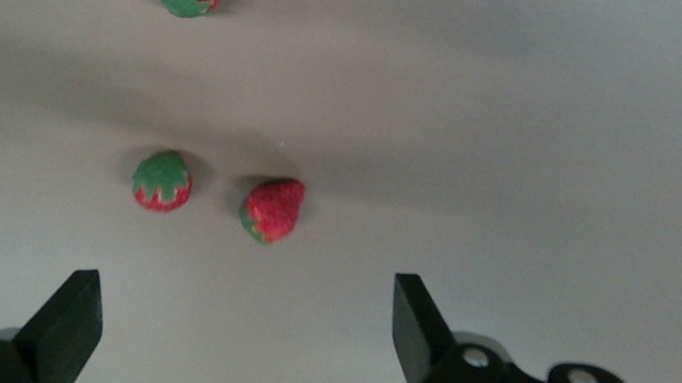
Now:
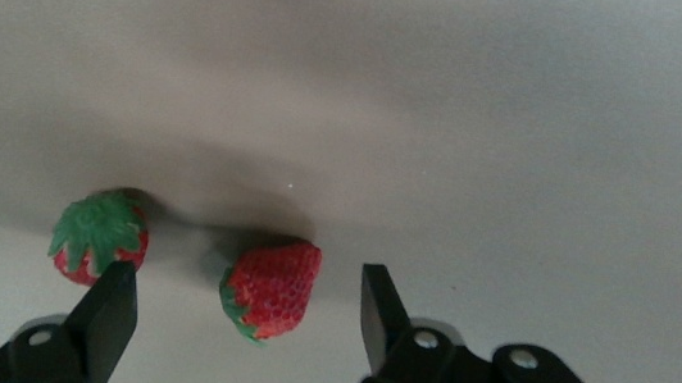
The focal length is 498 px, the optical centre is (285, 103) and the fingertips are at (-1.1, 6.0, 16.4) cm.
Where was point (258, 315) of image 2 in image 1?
[264, 228]
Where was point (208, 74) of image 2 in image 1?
[226, 74]
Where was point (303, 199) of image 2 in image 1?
[291, 151]
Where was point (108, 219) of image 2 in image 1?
[167, 169]
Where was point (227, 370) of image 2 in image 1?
[246, 267]
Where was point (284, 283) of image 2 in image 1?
[280, 206]
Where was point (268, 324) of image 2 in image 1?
[271, 233]
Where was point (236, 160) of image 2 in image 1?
[246, 129]
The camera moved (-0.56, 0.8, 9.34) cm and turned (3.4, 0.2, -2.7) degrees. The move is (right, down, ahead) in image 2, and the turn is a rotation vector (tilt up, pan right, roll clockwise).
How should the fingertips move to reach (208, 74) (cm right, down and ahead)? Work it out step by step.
Match in image 1: (226, 74)
Lens distortion: small
With the camera's turn undone = (226, 74) rotated by (-3.4, -0.2, 2.7) degrees = (225, 101)
Shift in y = 101 - 74 = 27 px
Pixels from centre = 101 - 103 = -2 px
Depth = (focal length * move down - pixels from centre * move ahead) / shift = (498 * 0.8 - (-2) * 9.34) / 27 = (398.4 - (-18.68)) / 27 = 417.08 / 27 = 15.4 cm
Right of the camera = (x - centre x) * depth / focal length = (208 - 285) * 15.4 / 498 = -2.4 cm
Down from the camera = (y - centre y) * depth / focal length = (74 - 103) * 15.4 / 498 = -0.9 cm
From the fingertips = (right, down, depth) - fingertips = (-2.4, -0.9, 15.4) - (-1.1, 6.0, 16.4) = (-1.3, -6.9, -1.0) cm
Between the fingers? no
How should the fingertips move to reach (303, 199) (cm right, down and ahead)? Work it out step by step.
Match in image 1: (291, 151)
Lens distortion: small
With the camera's turn undone = (291, 151) rotated by (-3.4, -0.2, 2.7) degrees = (286, 181)
Shift in y = 181 - 199 = -18 px
Pixels from centre = 181 - 103 = 78 px
Depth = (focal length * move down - pixels from centre * move ahead) / shift = (498 * 0.8 - 78 * 9.34) / (-18) = (398.4 - 728.52) / (-18) = -330.12 / (-18) = 18.3 cm
Right of the camera = (x - centre x) * depth / focal length = (303 - 285) * 18.3 / 498 = 0.7 cm
Down from the camera = (y - centre y) * depth / focal length = (199 - 103) * 18.3 / 498 = 3.5 cm
From the fingertips = (right, down, depth) - fingertips = (0.7, 3.5, 18.3) - (-1.1, 6.0, 16.4) = (1.8, -2.5, 1.9) cm
Between the fingers? no
